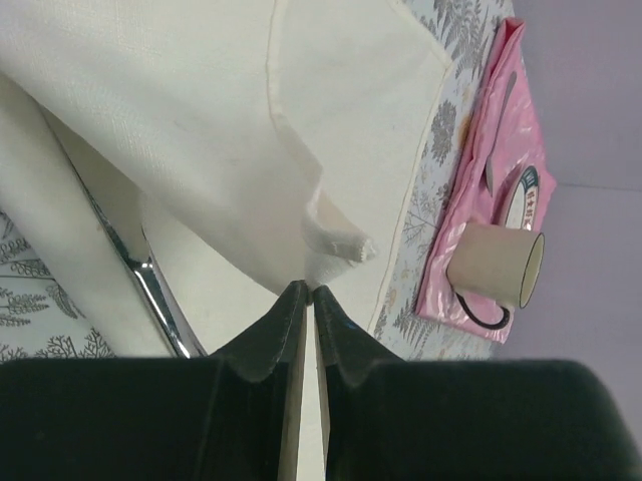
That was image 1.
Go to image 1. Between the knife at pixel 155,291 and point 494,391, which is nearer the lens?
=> point 494,391
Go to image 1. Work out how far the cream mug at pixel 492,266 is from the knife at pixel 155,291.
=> approx. 0.366 m
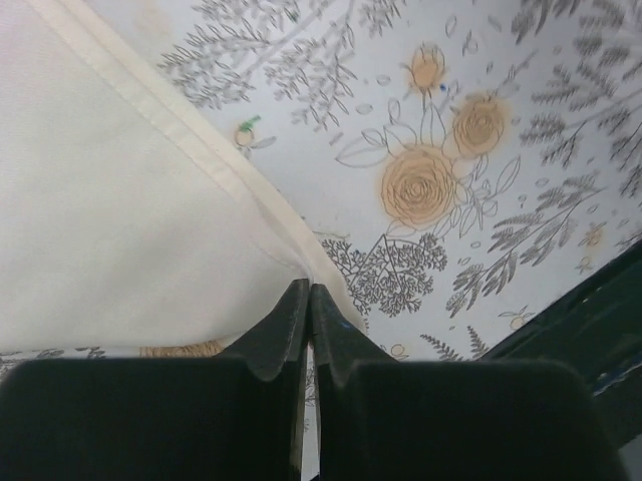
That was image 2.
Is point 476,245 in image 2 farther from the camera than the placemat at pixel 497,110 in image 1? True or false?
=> false
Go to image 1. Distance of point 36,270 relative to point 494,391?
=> approx. 0.161 m
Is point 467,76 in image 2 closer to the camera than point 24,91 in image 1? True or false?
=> false
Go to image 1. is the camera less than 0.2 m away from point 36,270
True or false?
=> true
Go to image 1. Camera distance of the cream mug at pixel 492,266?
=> approx. 0.428 m
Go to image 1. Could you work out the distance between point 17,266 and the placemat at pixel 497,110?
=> approx. 0.491 m
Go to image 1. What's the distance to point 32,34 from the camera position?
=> approx. 0.119 m
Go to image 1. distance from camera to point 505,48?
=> approx. 0.431 m
